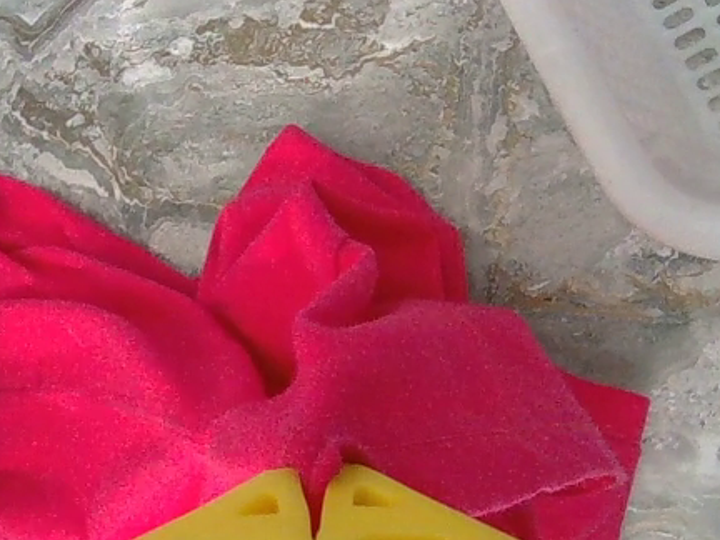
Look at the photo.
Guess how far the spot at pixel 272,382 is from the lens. It's roughly 0.324 meters from the lens.
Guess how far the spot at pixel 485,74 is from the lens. It's roughly 0.304 meters from the lens.
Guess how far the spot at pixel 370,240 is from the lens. It's roughly 0.296 meters from the lens.
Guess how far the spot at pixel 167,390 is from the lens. It's roughly 0.328 meters from the lens.
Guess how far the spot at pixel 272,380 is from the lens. It's roughly 0.324 meters from the lens.
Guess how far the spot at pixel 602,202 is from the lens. It's roughly 0.284 meters from the lens.
